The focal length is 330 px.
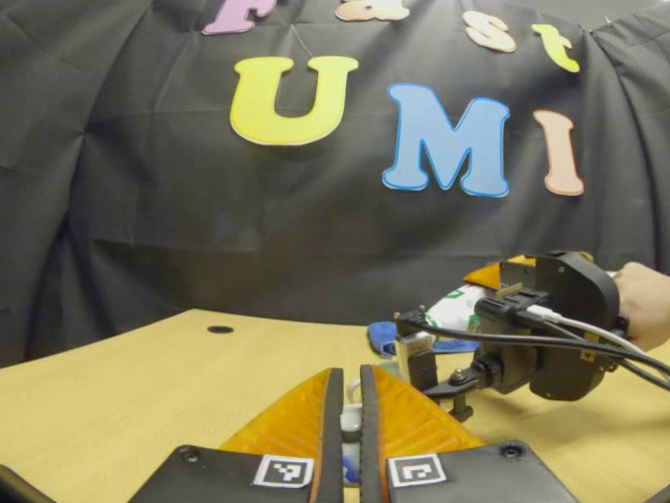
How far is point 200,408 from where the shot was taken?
31.7 cm

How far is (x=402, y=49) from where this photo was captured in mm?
752

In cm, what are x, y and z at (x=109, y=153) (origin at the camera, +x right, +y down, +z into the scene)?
(-63.0, -29.0, 68.6)

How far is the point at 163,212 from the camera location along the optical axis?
729 millimetres

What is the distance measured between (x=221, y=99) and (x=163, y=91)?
19.8 cm

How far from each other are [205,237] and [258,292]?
0.206 metres

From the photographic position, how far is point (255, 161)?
751 millimetres

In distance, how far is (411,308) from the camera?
795 mm

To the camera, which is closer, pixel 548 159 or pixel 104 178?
pixel 104 178

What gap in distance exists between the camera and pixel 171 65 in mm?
714

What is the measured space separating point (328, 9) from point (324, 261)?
90.3 centimetres

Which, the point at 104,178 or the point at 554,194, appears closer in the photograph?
the point at 104,178

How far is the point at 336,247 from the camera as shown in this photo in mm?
781

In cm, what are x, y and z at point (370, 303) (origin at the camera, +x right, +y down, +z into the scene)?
(8.7, 14.9, 79.4)

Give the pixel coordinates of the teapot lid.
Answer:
(352, 418)

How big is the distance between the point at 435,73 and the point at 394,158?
0.339 m

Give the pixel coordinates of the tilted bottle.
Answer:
(453, 308)

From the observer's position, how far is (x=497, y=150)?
0.766 metres
